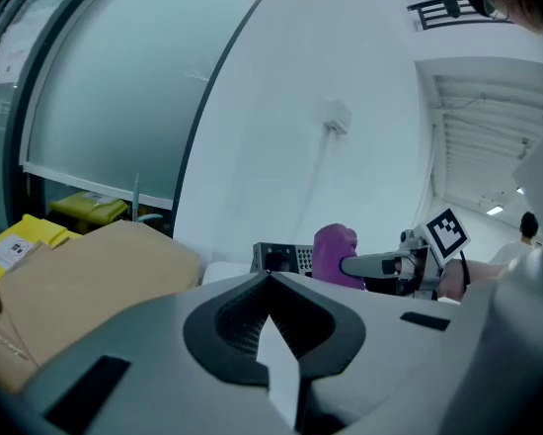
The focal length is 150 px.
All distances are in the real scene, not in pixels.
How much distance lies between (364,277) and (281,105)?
408 millimetres

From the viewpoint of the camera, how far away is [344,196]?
0.535m

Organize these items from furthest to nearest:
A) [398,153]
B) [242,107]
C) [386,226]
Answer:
[386,226], [398,153], [242,107]

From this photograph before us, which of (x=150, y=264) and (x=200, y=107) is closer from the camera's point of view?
(x=150, y=264)

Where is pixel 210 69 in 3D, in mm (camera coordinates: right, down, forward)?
(-259, -627, 430)

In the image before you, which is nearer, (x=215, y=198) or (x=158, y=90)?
(x=215, y=198)

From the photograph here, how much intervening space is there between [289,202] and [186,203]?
10.87 inches

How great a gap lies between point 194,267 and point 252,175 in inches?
9.35

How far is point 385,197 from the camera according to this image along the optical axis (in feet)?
2.382

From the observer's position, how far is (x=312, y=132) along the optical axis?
0.388m

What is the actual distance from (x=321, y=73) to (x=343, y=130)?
0.193m

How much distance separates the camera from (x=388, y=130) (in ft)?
1.886

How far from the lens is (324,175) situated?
46.0 centimetres

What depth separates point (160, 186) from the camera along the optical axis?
523 millimetres

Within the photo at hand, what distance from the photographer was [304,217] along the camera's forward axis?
0.479 m

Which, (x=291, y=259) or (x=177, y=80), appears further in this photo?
(x=177, y=80)

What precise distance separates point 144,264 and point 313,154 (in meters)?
0.479

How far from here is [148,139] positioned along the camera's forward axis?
44.2cm

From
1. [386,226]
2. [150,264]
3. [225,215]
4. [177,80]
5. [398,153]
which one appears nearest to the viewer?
[150,264]

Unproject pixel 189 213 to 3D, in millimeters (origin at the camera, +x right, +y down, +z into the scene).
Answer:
(-178, -7, 296)

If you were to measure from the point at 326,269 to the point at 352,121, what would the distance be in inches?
20.68

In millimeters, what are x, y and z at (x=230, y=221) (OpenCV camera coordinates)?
(-102, 12, 364)

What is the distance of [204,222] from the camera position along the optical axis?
1.058ft
